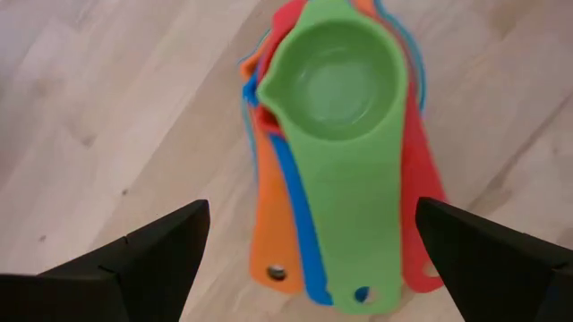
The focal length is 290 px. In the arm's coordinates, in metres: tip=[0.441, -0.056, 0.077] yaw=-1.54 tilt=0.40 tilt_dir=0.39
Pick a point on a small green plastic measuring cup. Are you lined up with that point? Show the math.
Small green plastic measuring cup: at (333, 88)
Where the gripper would land: (317, 209)
Offset right in the image ≈ 0.008 m
Offset up in the image ≈ 0.053 m
Image right, in the arm's axes = (cos(yaw), sin(yaw)) = (cos(-1.54), sin(-1.54)) = (0.031, -1.000)
Image up, in the arm's axes = (-sin(yaw), cos(yaw)) = (1.000, 0.031)
Move = offset right × image right + offset up × image up = 0.008 × (0.031, -1.000) + 0.053 × (1.000, 0.031) = (0.053, -0.006) m
Goal = tip + move = (0.441, -0.056) + (0.053, -0.006) = (0.494, -0.062) m
Distance to move = √(0.053² + (-0.006)²) = 0.053 m
Lined up (within 0.02 m)? 0.053 ≥ 0.02, so no
